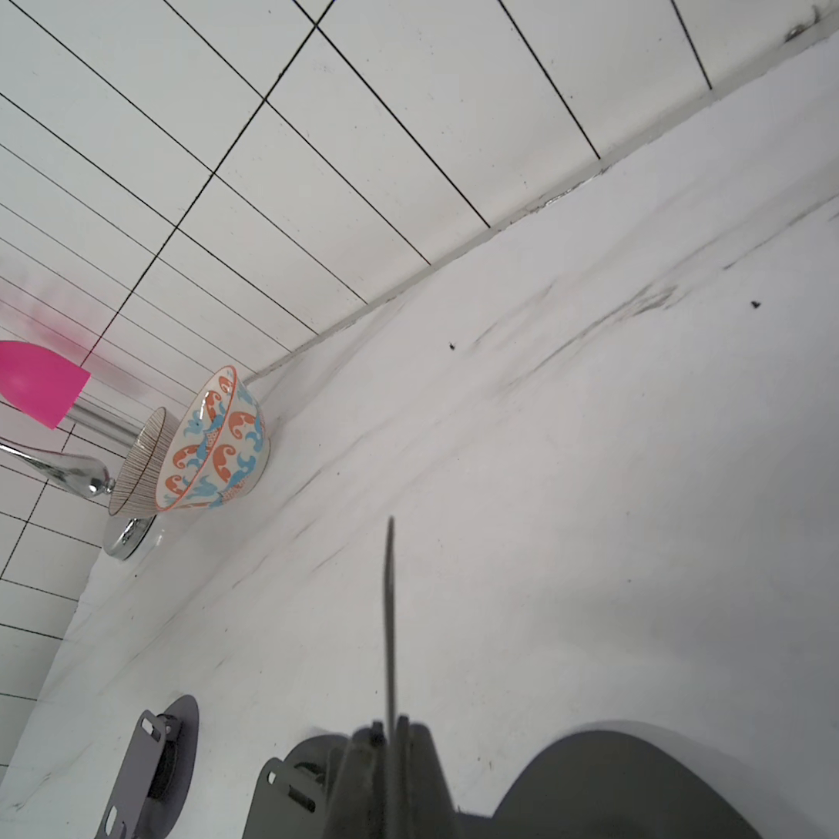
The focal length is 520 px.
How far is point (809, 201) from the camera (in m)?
0.18
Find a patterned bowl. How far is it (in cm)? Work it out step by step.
Position in the image: (217, 448)
Edge pixels: (188, 507), (250, 395)
Size in the image = √((250 − 188)² + (507 − 395)²) = 128 px
True size ≈ 9.2 cm
Depth = focal length × true size ÷ size in the image = 520 × 9.2 ÷ 128 = 37.4 cm
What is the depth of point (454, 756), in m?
0.19
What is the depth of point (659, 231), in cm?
22.1
